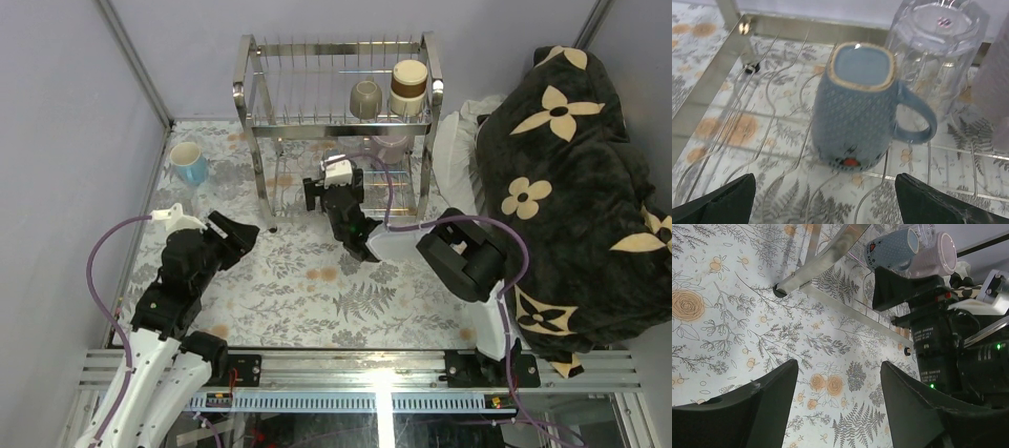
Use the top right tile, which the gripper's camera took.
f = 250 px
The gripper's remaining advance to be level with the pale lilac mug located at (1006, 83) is 8.6 cm.
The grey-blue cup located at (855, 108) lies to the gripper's right.
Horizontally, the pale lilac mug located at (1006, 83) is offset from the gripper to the right.
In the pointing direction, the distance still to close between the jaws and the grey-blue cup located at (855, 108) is 3.5 cm.
